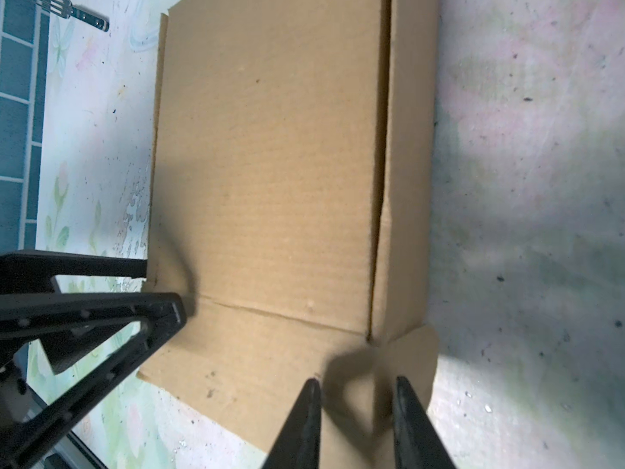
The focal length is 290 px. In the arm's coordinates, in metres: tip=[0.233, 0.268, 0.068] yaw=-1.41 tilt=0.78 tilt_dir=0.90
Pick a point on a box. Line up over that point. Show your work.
Box: pixel (297, 58)
Spot straight below the gripper: (348, 394)
Error right in the picture ≈ -0.022 m
Error up in the picture ≈ 0.113 m
Picture right, in the arm's axes = (cos(yaw), sin(yaw)) = (cos(-1.41), sin(-1.41)) = (0.160, -0.987)
Picture up, in the arm's axes = (-sin(yaw), cos(yaw)) = (0.987, 0.160)
Move = error right × picture right + error up × picture up = -0.022 × (0.160, -0.987) + 0.113 × (0.987, 0.160) = (0.108, 0.040) m
Target = tip + move = (0.233, 0.268) + (0.108, 0.040) = (0.341, 0.308) m
Distance to move = √(0.108² + 0.040²) = 0.115 m
Already lined up (within 0.02 m)? 0.115 ≥ 0.02, so no
